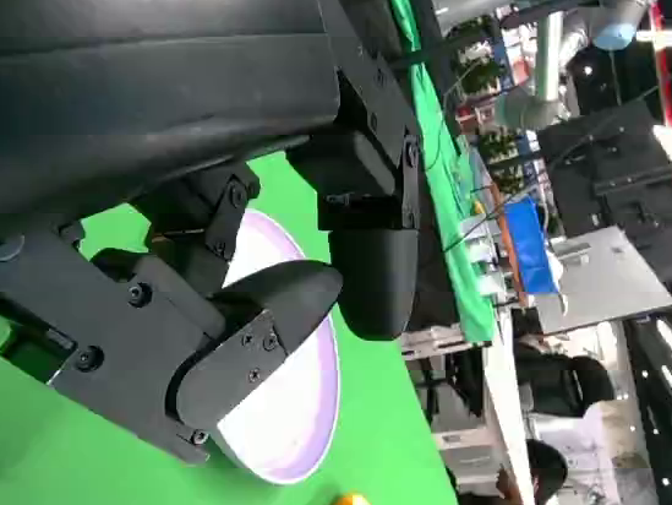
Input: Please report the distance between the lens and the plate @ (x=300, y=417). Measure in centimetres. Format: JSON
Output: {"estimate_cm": 38.2}
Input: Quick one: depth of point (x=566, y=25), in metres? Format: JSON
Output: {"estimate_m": 1.713}
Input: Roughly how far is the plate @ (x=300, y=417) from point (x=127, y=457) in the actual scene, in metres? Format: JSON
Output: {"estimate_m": 0.163}
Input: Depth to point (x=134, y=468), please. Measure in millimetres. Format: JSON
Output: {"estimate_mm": 241}
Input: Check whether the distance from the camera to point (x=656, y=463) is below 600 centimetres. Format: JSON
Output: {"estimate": true}
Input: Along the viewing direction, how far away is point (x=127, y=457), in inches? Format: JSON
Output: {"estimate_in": 9.4}
